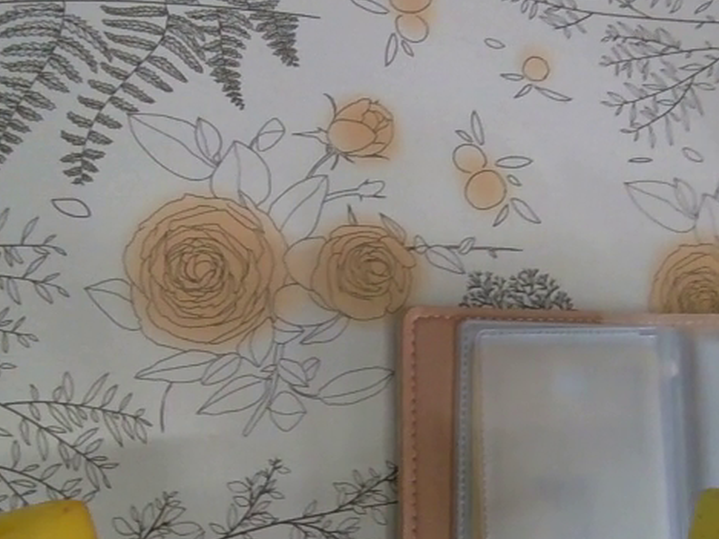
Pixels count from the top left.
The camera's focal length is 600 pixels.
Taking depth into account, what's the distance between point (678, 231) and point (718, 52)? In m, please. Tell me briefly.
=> The distance separating point (678, 231) and point (718, 52) is roughly 0.064 m.
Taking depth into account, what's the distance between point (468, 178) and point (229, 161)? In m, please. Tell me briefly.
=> The distance separating point (468, 178) and point (229, 161) is roughly 0.066 m.
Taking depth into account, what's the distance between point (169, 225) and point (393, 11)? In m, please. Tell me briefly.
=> The distance separating point (169, 225) and point (393, 11) is roughly 0.089 m.
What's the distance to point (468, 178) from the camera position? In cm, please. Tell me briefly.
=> The z-distance from the camera to point (468, 178) is 17.2 cm.
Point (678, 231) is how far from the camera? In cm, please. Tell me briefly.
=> The depth of point (678, 231) is 18.0 cm.
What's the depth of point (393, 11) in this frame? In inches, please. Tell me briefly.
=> The estimated depth of point (393, 11) from the camera is 7.0 in.
